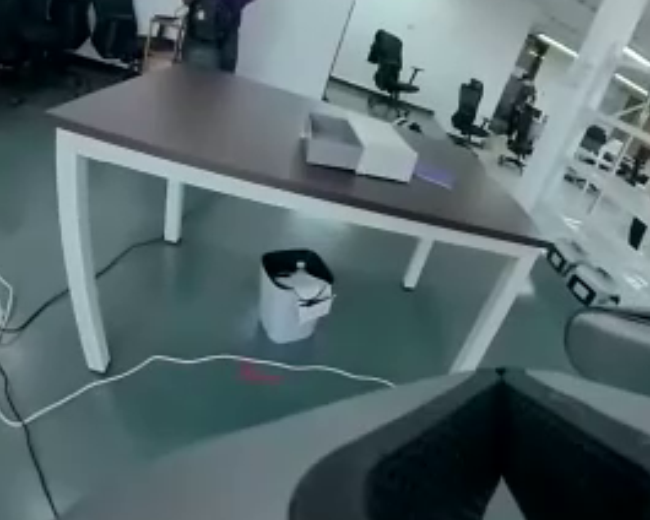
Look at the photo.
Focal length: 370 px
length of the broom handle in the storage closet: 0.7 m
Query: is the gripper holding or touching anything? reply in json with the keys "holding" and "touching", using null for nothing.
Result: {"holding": null, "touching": null}
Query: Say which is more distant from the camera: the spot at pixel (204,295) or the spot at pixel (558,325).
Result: The spot at pixel (558,325).
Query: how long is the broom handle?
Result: the broom handle is 0.7 m long.
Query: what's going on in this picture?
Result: it's a tilted view of an office-like room with a dark-topped table on white legs, some things on top of it, a white bin on the green floor below, and office chairs in the background.
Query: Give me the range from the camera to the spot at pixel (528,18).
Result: 4.51m.
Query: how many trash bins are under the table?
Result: just one
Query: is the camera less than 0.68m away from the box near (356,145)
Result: No.
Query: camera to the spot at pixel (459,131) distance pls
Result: 5.27m.
